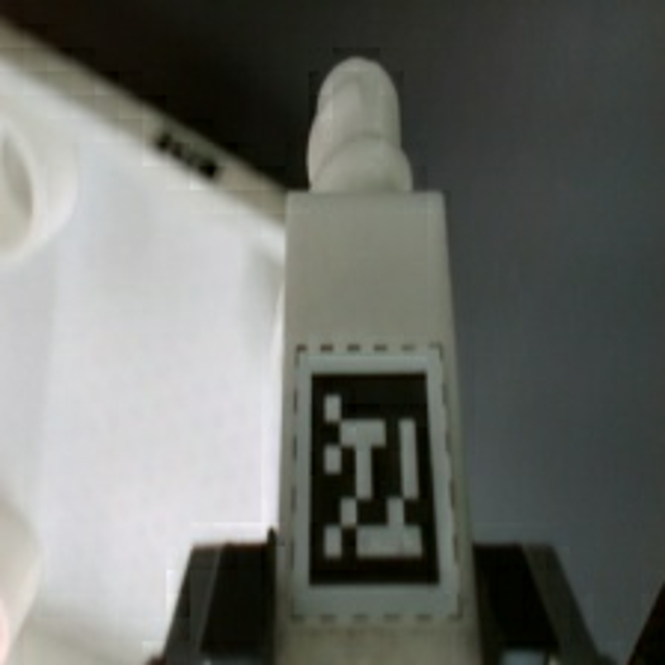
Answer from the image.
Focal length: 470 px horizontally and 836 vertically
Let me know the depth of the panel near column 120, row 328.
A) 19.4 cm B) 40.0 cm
A
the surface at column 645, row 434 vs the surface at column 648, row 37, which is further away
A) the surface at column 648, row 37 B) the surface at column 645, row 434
B
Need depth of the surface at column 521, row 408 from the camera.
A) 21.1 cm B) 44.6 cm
A
